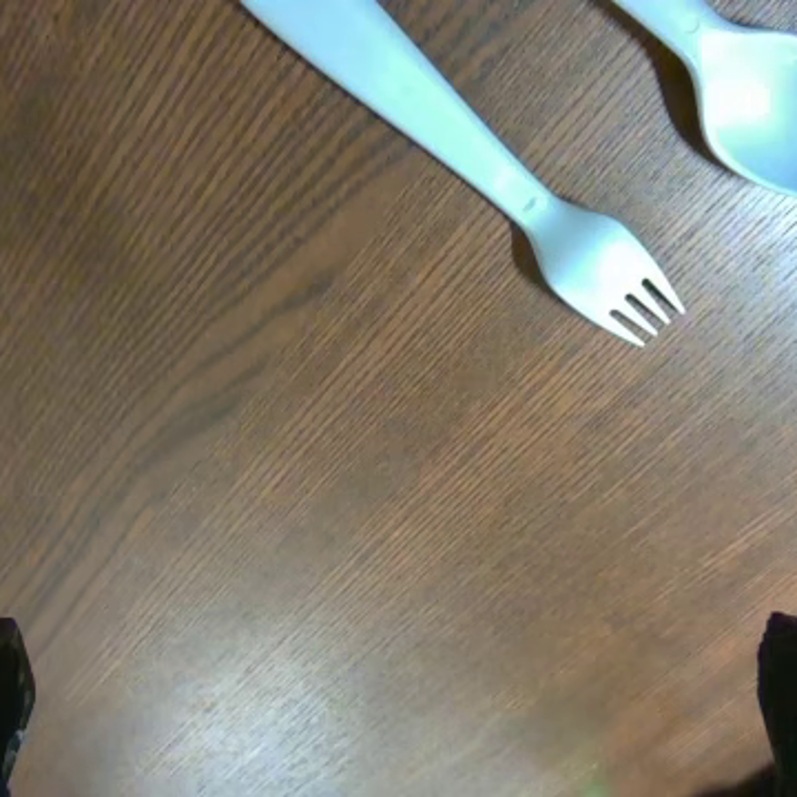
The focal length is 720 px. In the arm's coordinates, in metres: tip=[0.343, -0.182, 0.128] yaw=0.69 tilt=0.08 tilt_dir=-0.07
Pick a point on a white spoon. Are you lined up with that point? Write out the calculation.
White spoon: pixel (784, 122)
Going straight down, the gripper lands at: (353, 301)
Offset right in the picture: about 0.114 m
Offset up in the picture: about 0.053 m
Picture right, in the arm's axes = (cos(yaw), sin(yaw)) = (cos(0.69), sin(0.69)) = (0.771, 0.637)
Picture up, in the arm's axes = (-sin(yaw), cos(yaw)) = (-0.637, 0.771)
Move = offset right * picture right + offset up * picture up = 0.114 * (0.771, 0.637) + 0.053 * (-0.637, 0.771) = (0.054, 0.113) m
Target = tip + move = (0.343, -0.182) + (0.054, 0.113) = (0.397, -0.069) m
Distance to move = sqrt(0.054^2 + 0.113^2) = 0.125 m
Lined up (within 0.02 m)? 0.125 >= 0.02, so no
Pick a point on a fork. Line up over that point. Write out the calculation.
Fork: pixel (601, 273)
Going straight down, the gripper lands at: (353, 301)
Offset right in the picture: about 0.071 m
Offset up in the picture: about 0.012 m
Picture right, in the arm's axes = (cos(yaw), sin(yaw)) = (cos(0.69), sin(0.69)) = (0.771, 0.637)
Picture up, in the arm's axes = (-sin(yaw), cos(yaw)) = (-0.637, 0.771)
Move = offset right * picture right + offset up * picture up = 0.071 * (0.771, 0.637) + 0.012 * (-0.637, 0.771) = (0.047, 0.054) m
Target = tip + move = (0.343, -0.182) + (0.047, 0.054) = (0.390, -0.128) m
Distance to move = sqrt(0.047^2 + 0.054^2) = 0.072 m
Already lined up (within 0.02 m)? 0.072 >= 0.02, so no
